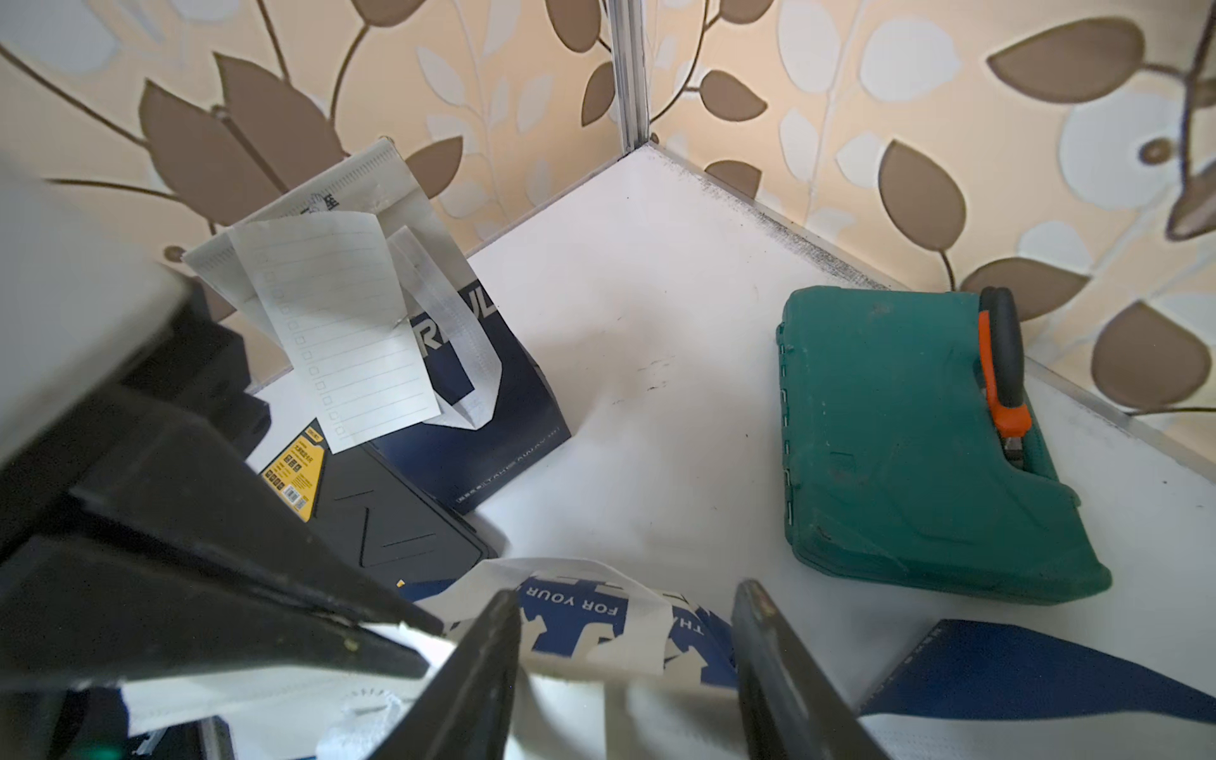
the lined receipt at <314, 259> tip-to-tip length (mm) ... 131
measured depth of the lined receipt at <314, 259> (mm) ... 231
